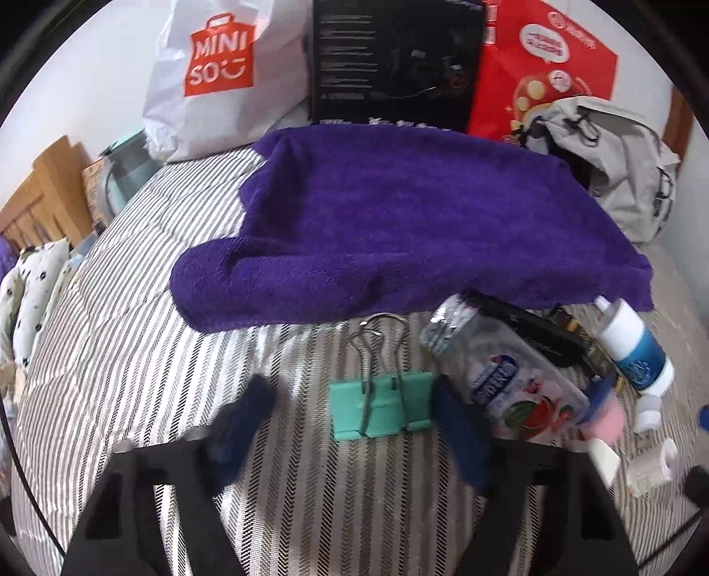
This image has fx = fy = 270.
- range the black pen at x=532, y=328 to the green binder clip at x=381, y=408: 9cm
- range the purple towel at x=399, y=222 to the point at x=561, y=306: 13cm
- range the point at x=205, y=288 to the point at x=209, y=397: 5cm
- range the point at x=363, y=142 to the point at x=253, y=395: 25cm
- range the point at x=208, y=229 to the point at x=426, y=468: 22cm
